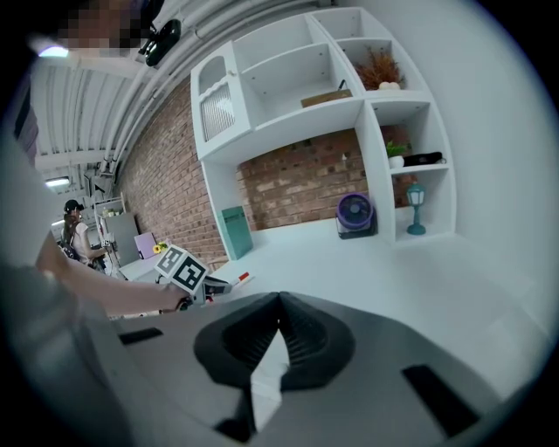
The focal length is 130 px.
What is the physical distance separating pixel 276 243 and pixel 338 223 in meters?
0.344

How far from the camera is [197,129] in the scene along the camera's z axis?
1.564ft

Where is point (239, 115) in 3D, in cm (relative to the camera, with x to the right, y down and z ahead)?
(-15.3, -41.5, 40.4)

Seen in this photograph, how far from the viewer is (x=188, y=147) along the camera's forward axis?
89.3cm

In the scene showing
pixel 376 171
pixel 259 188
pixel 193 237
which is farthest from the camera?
pixel 193 237

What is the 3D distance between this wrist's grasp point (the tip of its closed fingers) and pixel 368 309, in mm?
232

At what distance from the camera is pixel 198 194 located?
96.8cm

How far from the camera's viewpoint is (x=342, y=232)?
56.8 centimetres

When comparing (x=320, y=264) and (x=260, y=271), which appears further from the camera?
(x=260, y=271)

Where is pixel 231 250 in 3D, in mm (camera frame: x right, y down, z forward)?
(-231, 122, 603)

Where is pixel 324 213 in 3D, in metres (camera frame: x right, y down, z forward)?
(0.254, -0.064, 0.729)

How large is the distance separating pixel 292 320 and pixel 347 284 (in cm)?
27.4

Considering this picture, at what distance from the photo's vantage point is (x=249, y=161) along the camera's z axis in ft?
2.541

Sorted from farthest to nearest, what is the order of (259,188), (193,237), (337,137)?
(193,237) → (259,188) → (337,137)

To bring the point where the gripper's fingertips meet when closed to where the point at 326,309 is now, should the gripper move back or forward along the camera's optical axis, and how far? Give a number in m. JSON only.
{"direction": "back", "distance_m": 0.036}

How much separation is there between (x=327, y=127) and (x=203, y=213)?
105.0cm

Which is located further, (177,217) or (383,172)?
(177,217)

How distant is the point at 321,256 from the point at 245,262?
328mm

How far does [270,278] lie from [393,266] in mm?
369

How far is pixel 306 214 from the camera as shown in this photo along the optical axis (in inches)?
29.95

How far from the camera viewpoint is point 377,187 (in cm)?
42.7

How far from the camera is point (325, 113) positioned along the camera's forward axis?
371mm

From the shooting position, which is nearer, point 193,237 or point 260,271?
point 260,271

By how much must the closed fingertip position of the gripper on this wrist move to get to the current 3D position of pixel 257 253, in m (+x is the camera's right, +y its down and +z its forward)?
(-0.108, 0.093, 0.540)

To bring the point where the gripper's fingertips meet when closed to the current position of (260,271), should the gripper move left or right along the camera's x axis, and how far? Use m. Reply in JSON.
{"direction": "left", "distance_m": 0.064}

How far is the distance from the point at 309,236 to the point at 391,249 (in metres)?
0.399

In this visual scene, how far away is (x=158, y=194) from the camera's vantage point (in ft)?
3.810
